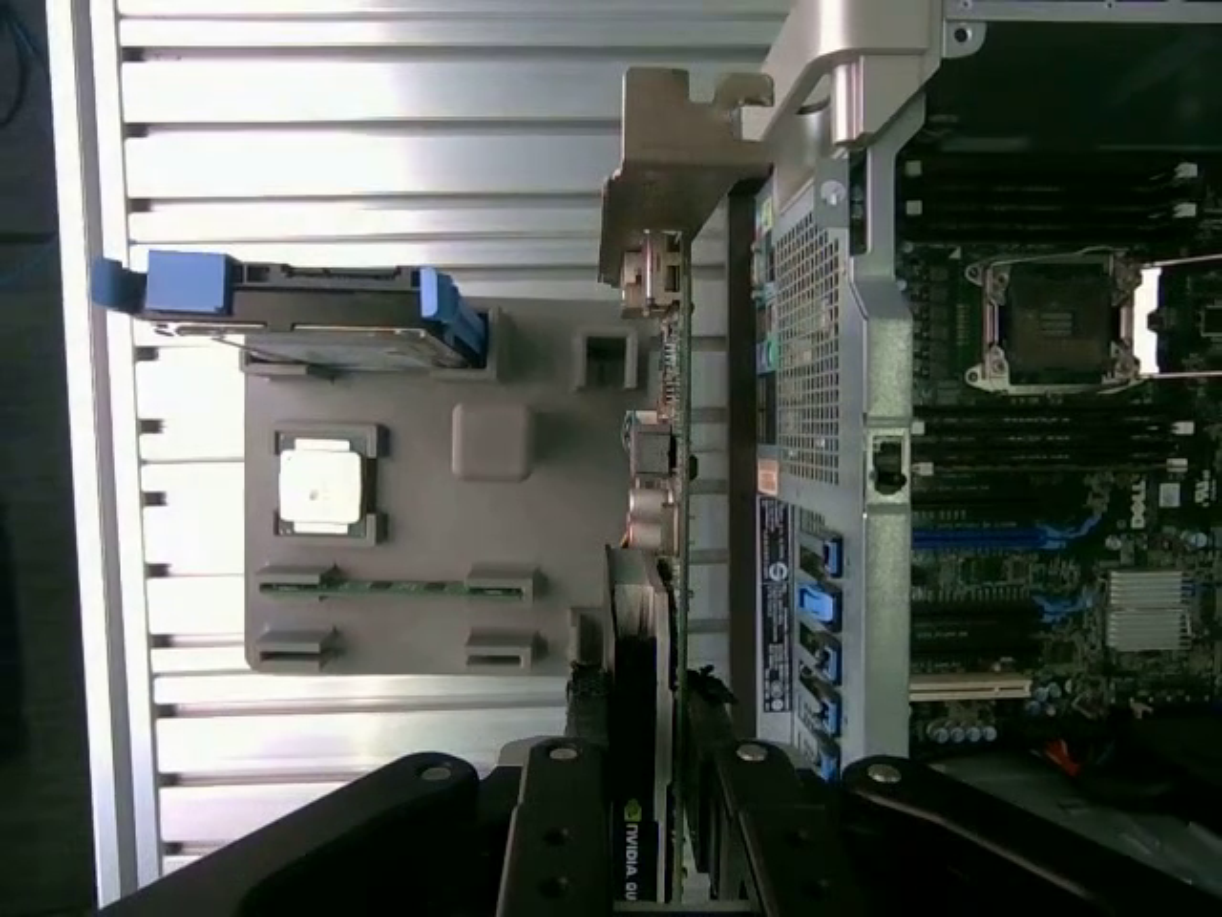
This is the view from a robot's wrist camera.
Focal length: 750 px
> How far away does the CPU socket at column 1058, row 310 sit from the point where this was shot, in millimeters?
407 millimeters.
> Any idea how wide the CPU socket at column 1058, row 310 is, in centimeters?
8.1 centimeters.
